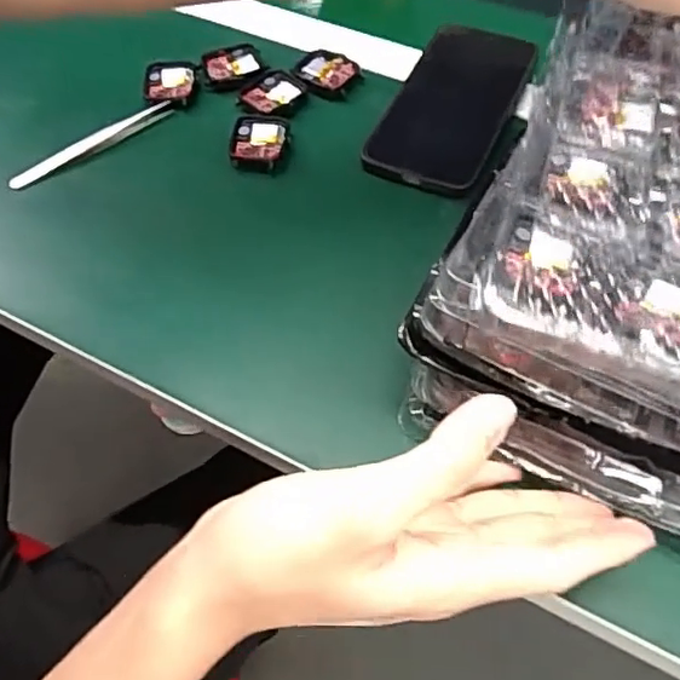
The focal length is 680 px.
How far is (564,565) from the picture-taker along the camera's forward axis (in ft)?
0.84

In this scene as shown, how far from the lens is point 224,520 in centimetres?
24.4

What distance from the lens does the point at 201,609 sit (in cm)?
23.5

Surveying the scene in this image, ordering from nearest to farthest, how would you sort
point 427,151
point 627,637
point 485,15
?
point 627,637
point 427,151
point 485,15

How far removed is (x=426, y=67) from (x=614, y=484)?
329 mm

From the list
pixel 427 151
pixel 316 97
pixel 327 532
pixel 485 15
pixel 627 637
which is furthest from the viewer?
pixel 485 15

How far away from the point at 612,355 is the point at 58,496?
76.5 centimetres

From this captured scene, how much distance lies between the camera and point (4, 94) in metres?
0.50

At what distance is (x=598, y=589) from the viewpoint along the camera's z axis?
0.976ft

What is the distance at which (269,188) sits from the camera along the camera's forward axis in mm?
453

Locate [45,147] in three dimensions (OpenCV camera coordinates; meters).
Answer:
(-0.202, -0.132, 0.466)

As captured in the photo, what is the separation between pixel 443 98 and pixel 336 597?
35.2 cm

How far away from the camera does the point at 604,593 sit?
0.974 feet

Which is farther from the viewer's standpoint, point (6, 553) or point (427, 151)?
point (6, 553)

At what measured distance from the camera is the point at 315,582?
9.04 inches

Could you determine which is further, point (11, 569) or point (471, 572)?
point (11, 569)

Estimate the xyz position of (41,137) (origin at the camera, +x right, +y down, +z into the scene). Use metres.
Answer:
(-0.209, -0.142, 0.475)

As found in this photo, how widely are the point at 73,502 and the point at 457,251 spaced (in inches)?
28.45

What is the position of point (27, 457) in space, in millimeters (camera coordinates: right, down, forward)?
(-396, 149, 859)

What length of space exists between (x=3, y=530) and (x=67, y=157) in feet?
0.96

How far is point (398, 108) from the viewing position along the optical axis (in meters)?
0.47

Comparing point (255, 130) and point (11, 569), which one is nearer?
point (255, 130)

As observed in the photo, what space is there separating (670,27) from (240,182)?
267mm
